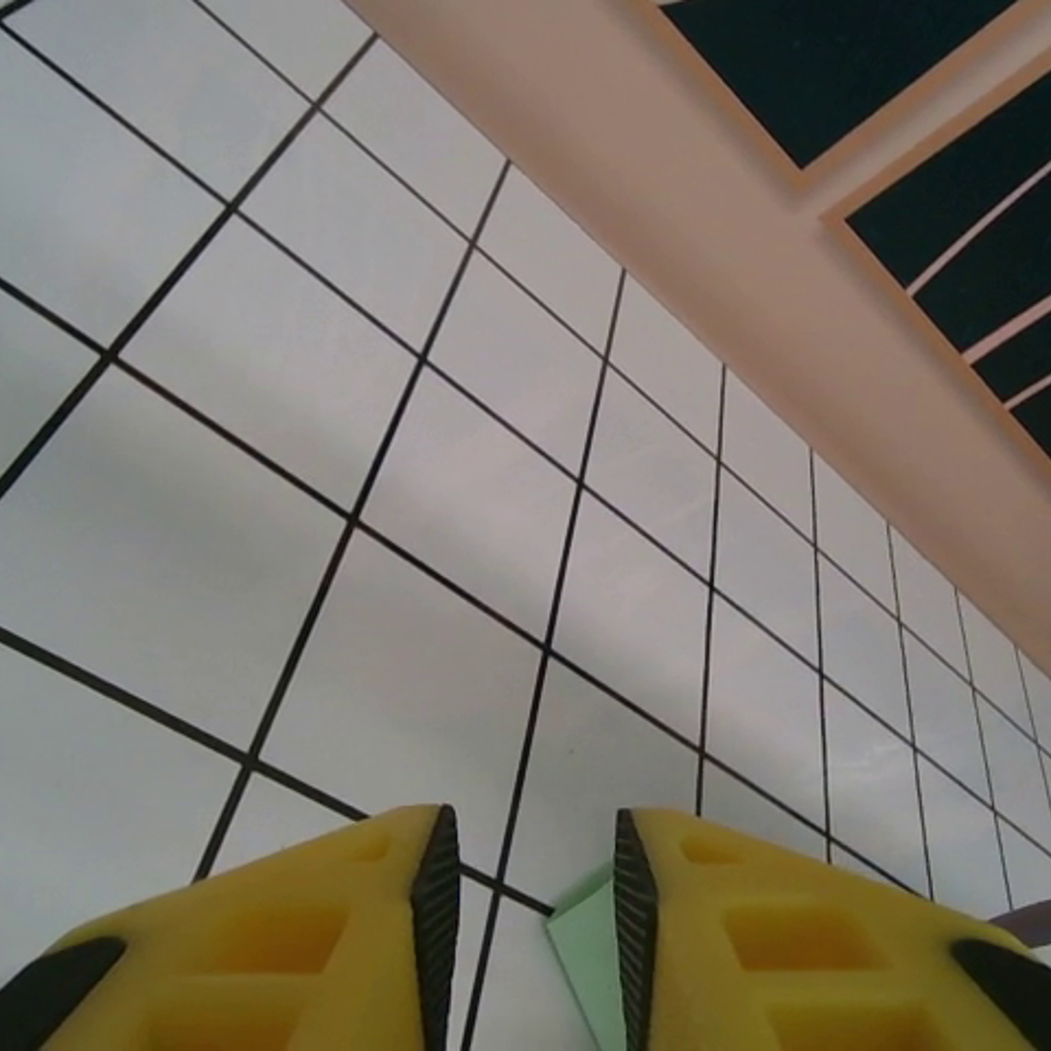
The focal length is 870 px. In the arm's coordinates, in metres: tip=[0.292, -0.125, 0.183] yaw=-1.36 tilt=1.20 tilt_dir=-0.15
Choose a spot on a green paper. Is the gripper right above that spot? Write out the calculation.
Green paper: at (581, 925)
Going straight down, the gripper lands at: (33, 988)
Gap right in the image ≈ 0.178 m
Gap up in the image ≈ 0.034 m
Image right, in the arm's axes = (cos(yaw), sin(yaw)) = (cos(-1.36), sin(-1.36)) = (0.209, -0.978)
Image up, in the arm's axes = (-sin(yaw), cos(yaw)) = (0.978, 0.209)
Move = gap right · image right + gap up · image up = 0.178 · (0.209, -0.978) + 0.034 · (0.978, 0.209) = (0.070, -0.167) m
New position = tip + move = (0.292, -0.125) + (0.070, -0.167) = (0.362, -0.292) m
Length of the move = √(0.070² + (-0.167)²) = 0.181 m
Lined up (within 0.02 m)? 0.181 ≥ 0.02, so no
